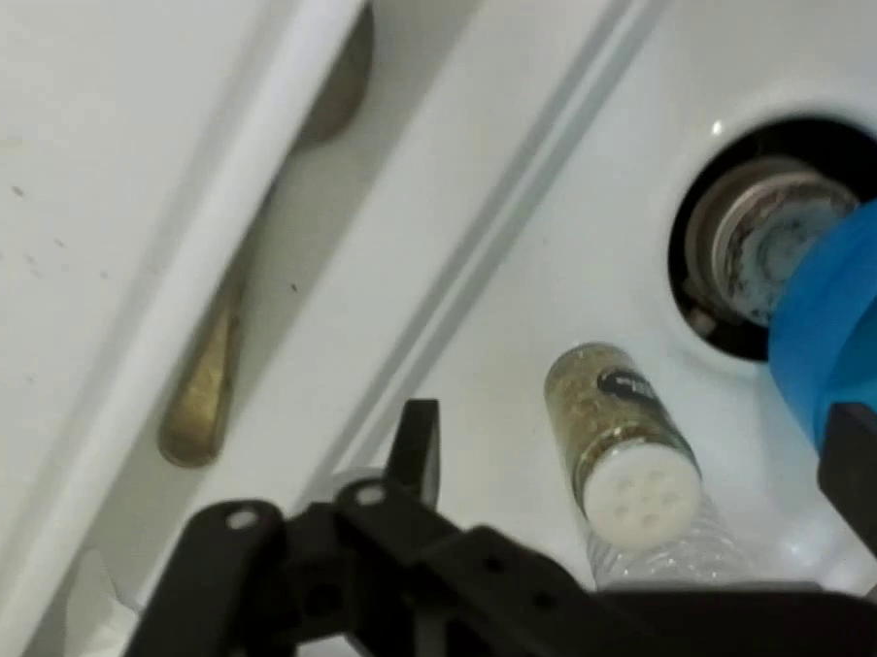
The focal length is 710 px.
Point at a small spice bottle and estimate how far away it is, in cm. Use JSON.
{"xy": [628, 459], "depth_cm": 21.4}
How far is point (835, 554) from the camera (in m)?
0.340
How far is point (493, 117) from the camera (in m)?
0.244
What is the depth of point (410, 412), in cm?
14.6
